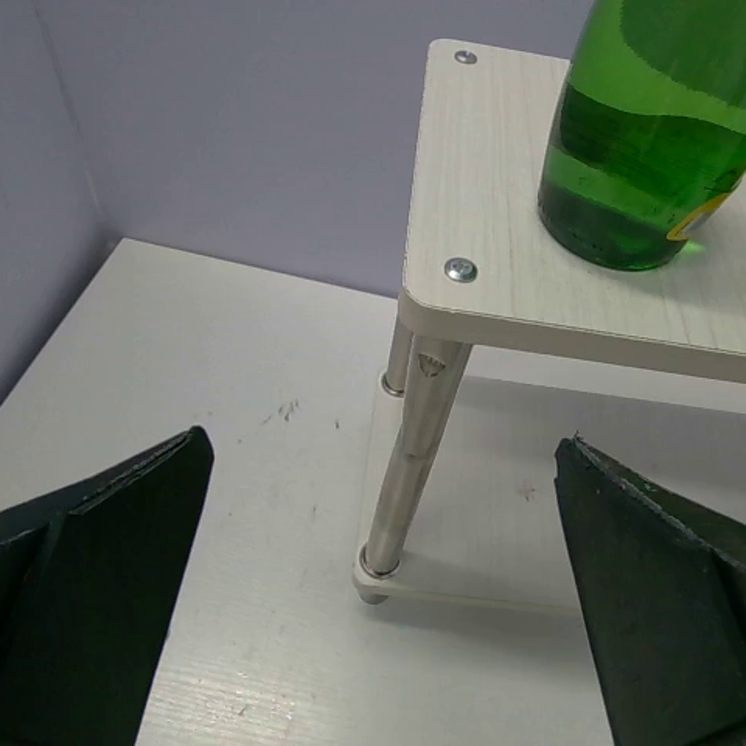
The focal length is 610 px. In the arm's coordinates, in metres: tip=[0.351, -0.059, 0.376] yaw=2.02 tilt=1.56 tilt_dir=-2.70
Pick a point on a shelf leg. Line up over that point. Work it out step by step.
Shelf leg: at (435, 366)
Spot straight below the gripper: (315, 718)
Error right in the picture ≈ 0.026 m
Error up in the picture ≈ 0.074 m
Picture right, in the arm's axes = (cos(yaw), sin(yaw)) = (cos(2.02), sin(2.02)) = (-0.434, 0.901)
Picture up, in the arm's axes = (-sin(yaw), cos(yaw)) = (-0.901, -0.434)
Move = error right × picture right + error up × picture up = 0.026 × (-0.434, 0.901) + 0.074 × (-0.901, -0.434) = (-0.078, -0.009) m
Target = tip + move = (0.351, -0.059) + (-0.078, -0.009) = (0.273, -0.068) m
Length of the move = √((-0.078)² + (-0.009)²) = 0.079 m
Lined up already (within 0.02 m)? 0.079 ≥ 0.02, so no
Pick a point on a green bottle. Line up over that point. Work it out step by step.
Green bottle: at (678, 89)
Spot straight below the gripper: (315, 718)
Error right in the picture ≈ 0.074 m
Error up in the picture ≈ 0.091 m
Picture right, in the arm's axes = (cos(yaw), sin(yaw)) = (cos(2.02), sin(2.02)) = (-0.434, 0.901)
Picture up, in the arm's axes = (-sin(yaw), cos(yaw)) = (-0.901, -0.434)
Move = error right × picture right + error up × picture up = 0.074 × (-0.434, 0.901) + 0.091 × (-0.901, -0.434) = (-0.114, 0.027) m
Target = tip + move = (0.351, -0.059) + (-0.114, 0.027) = (0.237, -0.032) m
Length of the move = √((-0.114)² + 0.027²) = 0.117 m
Lined up already (within 0.02 m)? 0.117 ≥ 0.02, so no
